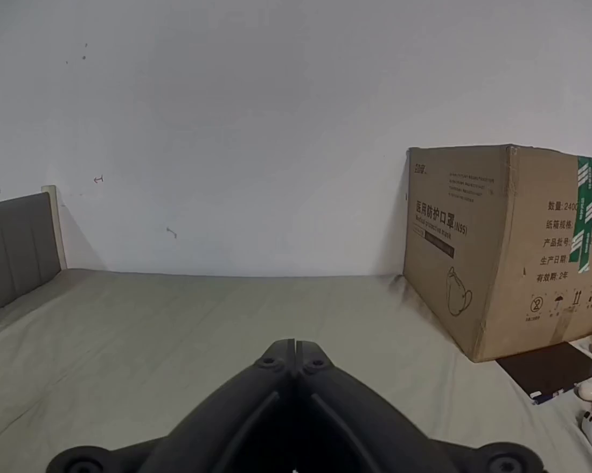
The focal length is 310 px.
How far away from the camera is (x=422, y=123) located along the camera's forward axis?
1055mm

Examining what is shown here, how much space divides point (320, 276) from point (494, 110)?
100.8 centimetres

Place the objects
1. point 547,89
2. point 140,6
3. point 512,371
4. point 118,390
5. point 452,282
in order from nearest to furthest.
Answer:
point 118,390 → point 512,371 → point 452,282 → point 140,6 → point 547,89

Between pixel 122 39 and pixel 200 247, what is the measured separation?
94.1 cm

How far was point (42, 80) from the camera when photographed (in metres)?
0.971

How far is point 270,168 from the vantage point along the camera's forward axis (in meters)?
1.102

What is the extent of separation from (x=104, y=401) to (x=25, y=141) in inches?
52.09

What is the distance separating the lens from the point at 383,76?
1.011 metres

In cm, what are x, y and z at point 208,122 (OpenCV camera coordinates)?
(-32.5, -42.1, 105.6)

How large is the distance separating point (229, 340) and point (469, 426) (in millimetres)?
575

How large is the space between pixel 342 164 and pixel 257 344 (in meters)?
0.703

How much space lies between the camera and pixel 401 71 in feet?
3.290

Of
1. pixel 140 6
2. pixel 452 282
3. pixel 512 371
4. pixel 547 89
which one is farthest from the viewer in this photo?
pixel 547 89

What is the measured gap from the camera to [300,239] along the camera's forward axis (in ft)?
3.833

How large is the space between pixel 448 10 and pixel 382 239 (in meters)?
0.996

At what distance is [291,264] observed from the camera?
1.191 metres

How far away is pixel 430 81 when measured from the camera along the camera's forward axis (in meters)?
1.009

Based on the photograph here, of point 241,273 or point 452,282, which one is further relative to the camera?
point 241,273

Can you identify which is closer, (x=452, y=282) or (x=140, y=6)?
(x=452, y=282)

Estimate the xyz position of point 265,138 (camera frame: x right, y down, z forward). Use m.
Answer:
(-0.112, -0.358, 1.073)

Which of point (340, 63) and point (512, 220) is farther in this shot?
point (340, 63)

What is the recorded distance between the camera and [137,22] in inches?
36.85

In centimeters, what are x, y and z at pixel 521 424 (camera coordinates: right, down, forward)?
(41.2, 35.3, 39.7)
